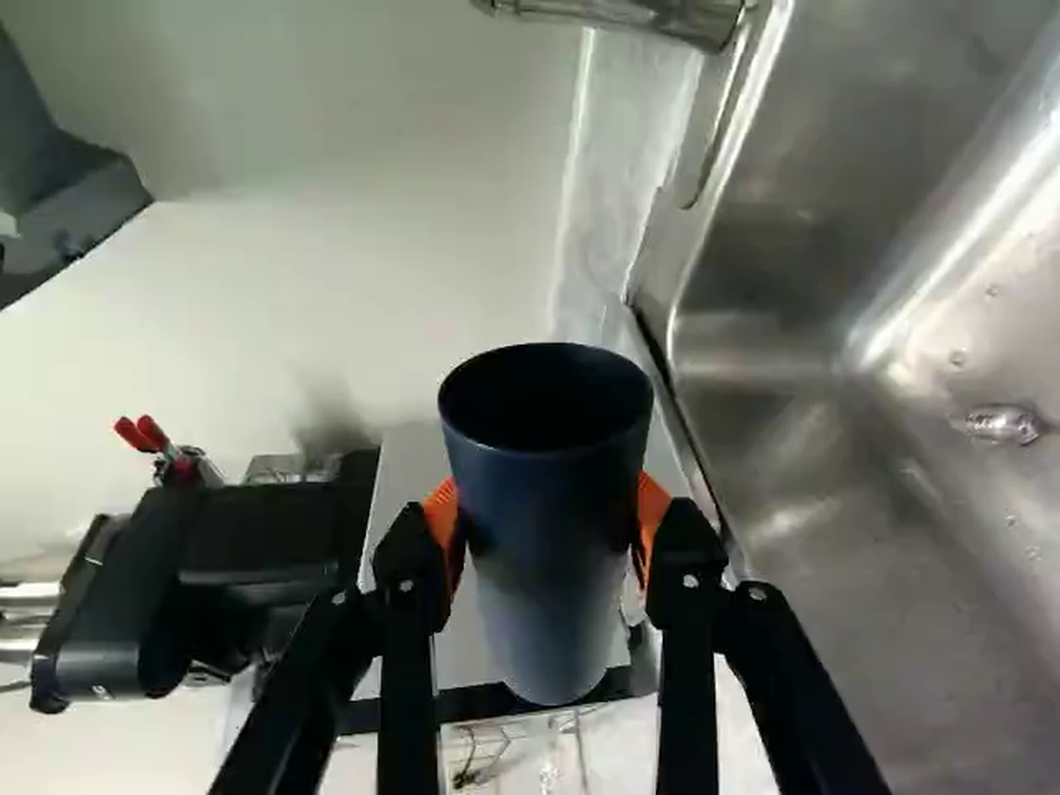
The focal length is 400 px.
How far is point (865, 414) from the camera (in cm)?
36.6
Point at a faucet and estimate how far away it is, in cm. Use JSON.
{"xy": [701, 24], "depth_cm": 25.3}
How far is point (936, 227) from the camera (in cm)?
31.1
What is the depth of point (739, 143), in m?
0.285
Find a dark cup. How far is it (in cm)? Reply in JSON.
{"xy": [547, 421], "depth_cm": 16.7}
